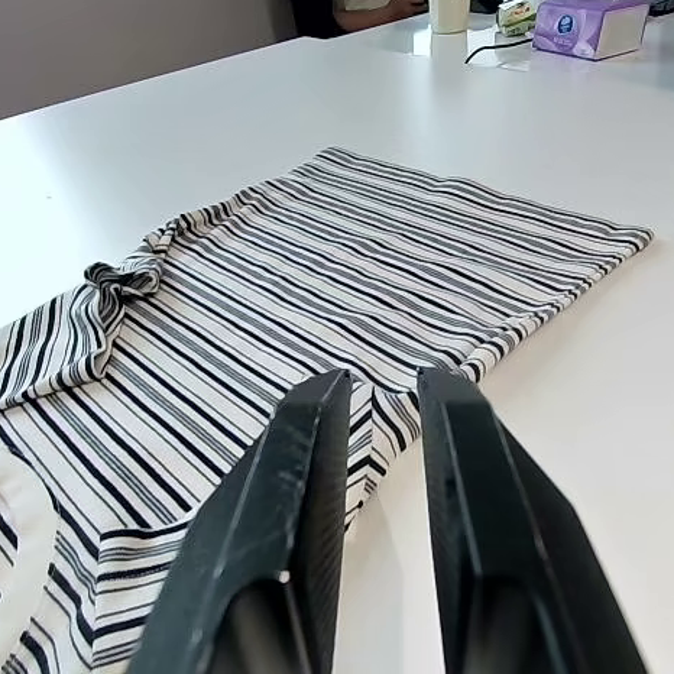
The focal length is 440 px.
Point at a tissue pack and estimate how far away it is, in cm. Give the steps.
Position in the image: (590, 23)
Endpoints: (535, 24), (644, 31)
Size in pixels = √((644 − 535)² + (31 − 24)²) = 109 px
Actual size ≈ 15.2 cm
Distance = focal length × actual size ÷ size in pixels = 440 × 15.2 ÷ 109 = 61.4 cm
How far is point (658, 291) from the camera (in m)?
0.27
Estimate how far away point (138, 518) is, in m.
0.19
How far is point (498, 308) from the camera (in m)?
0.27
